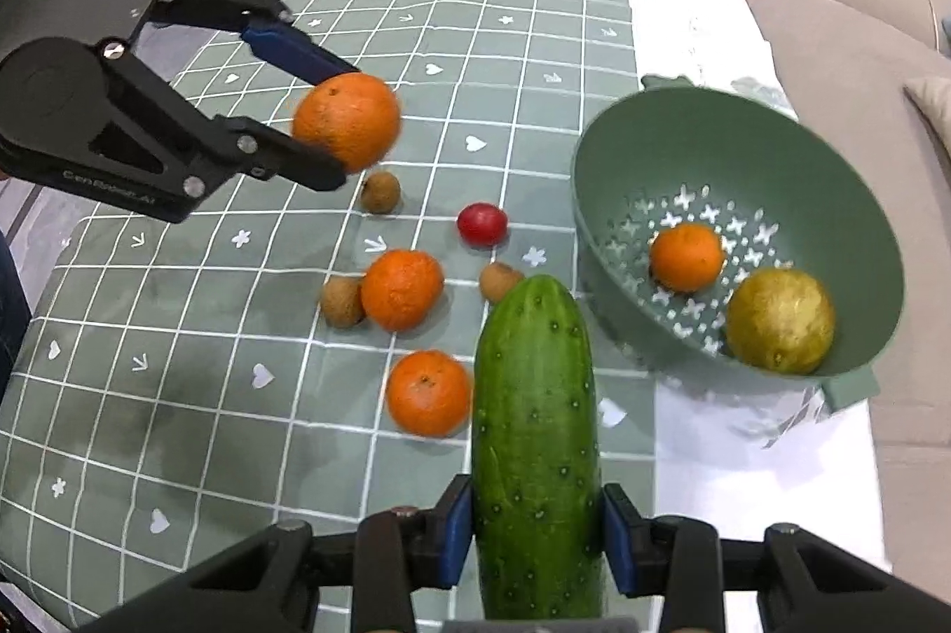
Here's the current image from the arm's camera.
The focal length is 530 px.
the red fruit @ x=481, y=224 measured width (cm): 3.1
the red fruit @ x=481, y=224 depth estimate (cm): 29.9
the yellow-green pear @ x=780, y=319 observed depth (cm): 24.8
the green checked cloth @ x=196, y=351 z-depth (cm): 27.3
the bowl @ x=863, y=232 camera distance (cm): 27.0
